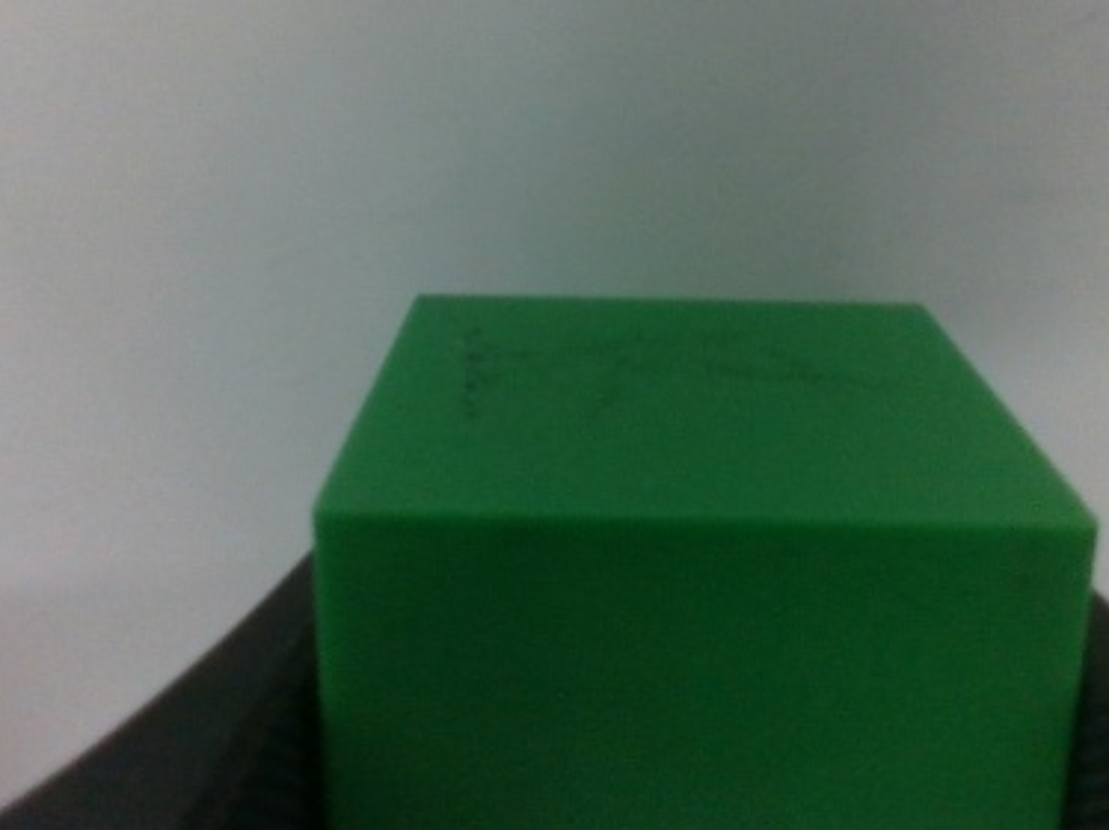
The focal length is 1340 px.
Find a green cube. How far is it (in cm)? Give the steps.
Location: (704, 576)
Edge pixels: (315, 569), (1092, 569)
Apparent span = 1092 − 315 = 777 px
Physical span ≈ 5.3 cm
Distance = focal length × physical span ÷ apparent span = 1340 × 5.3 ÷ 777 = 9.1 cm
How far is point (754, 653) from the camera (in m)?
0.09
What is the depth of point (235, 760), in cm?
8.2
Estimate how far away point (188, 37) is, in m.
0.17
